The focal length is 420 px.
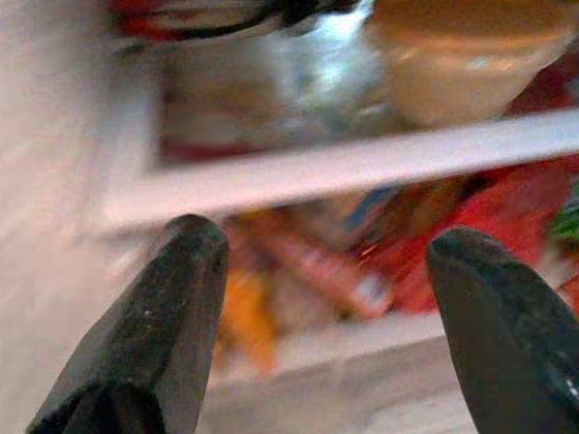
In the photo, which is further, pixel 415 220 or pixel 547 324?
pixel 415 220

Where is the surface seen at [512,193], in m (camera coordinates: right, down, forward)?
(0.196, -0.021, 0.364)

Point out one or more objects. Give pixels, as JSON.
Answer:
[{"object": "tan bowl", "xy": [464, 48]}]

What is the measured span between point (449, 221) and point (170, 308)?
34.7cm

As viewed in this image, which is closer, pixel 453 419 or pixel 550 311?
pixel 550 311

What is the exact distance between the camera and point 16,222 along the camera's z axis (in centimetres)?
16.2

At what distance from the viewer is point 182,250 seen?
8.1 centimetres

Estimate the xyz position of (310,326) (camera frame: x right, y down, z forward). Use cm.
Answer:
(2.0, 10.1, 39.3)

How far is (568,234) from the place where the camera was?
377 millimetres

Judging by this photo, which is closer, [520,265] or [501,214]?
[520,265]

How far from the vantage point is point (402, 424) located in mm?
613

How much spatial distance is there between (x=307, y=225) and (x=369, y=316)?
109 millimetres

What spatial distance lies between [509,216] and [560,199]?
0.157 feet

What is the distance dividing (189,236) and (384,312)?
13.66 inches

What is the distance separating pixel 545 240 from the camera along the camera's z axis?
37.9cm

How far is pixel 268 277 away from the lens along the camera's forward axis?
0.375m

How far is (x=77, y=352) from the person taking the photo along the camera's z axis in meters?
0.064

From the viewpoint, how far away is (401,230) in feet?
1.279
